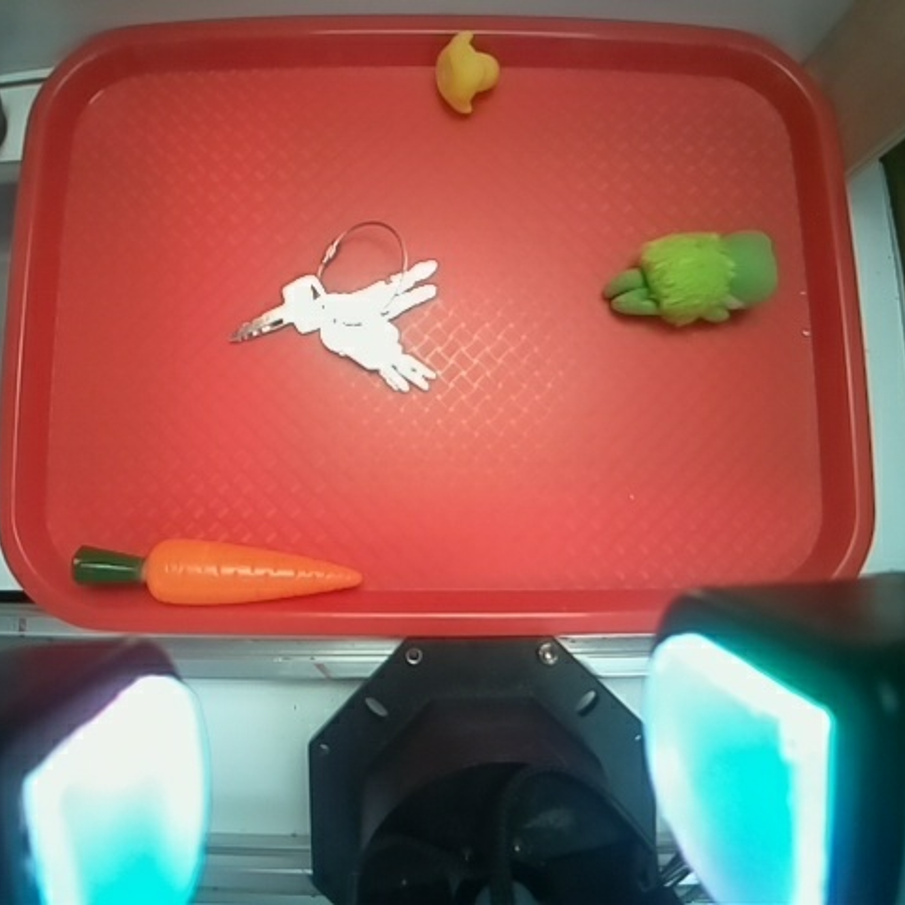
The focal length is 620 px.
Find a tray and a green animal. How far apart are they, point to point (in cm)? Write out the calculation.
Tray: pixel (611, 528), depth: about 29.7 cm
Green animal: pixel (694, 276), depth: about 27.6 cm
Offset across the image: about 12.0 cm
Depth offset = 29.7 - 27.6 = 2.1 cm
Distance = sqrt(offset across the image^2 + depth offset^2) = sqrt(12.0^2 + 2.1^2) = 12.2 cm
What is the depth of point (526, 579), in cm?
29.4
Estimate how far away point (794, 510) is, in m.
0.300
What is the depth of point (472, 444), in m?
0.299
